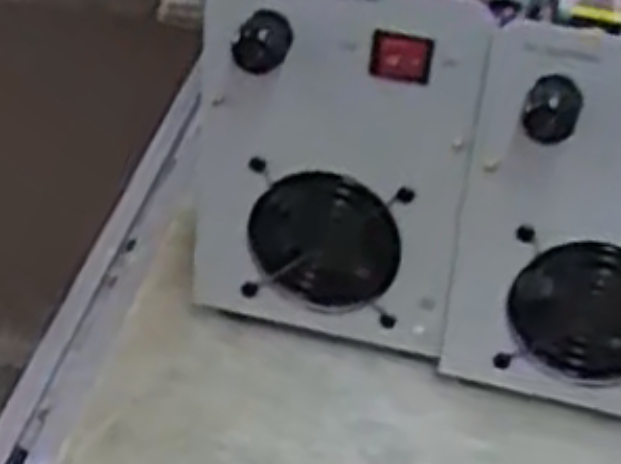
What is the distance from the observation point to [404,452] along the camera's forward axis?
726 millimetres

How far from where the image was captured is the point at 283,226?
763 mm

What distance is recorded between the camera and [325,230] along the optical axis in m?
0.76

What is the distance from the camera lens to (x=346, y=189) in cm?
73.4

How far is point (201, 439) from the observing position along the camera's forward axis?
716 mm

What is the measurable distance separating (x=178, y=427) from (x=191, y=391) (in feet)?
0.13

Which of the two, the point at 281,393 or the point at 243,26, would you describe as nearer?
the point at 243,26

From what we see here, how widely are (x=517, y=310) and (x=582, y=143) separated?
0.436 ft

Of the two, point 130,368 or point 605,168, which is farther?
point 130,368

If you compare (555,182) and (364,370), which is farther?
(364,370)

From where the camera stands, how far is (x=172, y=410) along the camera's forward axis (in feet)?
2.41

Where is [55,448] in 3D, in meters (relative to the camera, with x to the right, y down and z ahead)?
(-0.136, 0.115, 0.725)

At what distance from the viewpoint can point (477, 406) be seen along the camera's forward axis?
0.76m

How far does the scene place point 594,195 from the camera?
0.68 meters

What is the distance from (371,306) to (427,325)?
1.40 inches

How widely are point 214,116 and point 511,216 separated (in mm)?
167

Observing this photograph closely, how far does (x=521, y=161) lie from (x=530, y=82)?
0.132 feet

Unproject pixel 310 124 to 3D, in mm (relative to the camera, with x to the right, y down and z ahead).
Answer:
(0, -56, 713)

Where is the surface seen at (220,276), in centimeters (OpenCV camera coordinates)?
(-5.2, 2.6, 79.6)

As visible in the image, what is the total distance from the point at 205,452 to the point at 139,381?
0.07m

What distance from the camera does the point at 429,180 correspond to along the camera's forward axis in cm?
71.9
